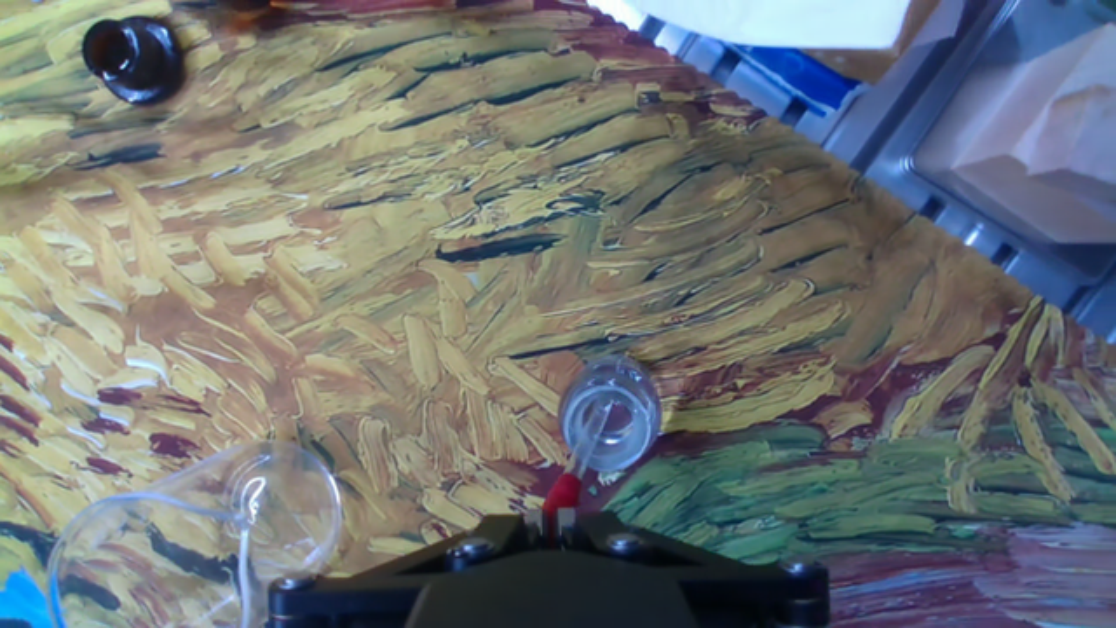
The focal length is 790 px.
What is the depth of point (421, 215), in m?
0.400
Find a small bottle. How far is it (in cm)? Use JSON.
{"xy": [611, 412], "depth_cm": 32.5}
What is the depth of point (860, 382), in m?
0.382
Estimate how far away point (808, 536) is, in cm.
38.8
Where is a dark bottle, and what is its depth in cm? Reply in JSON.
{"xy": [129, 49], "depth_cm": 38.9}
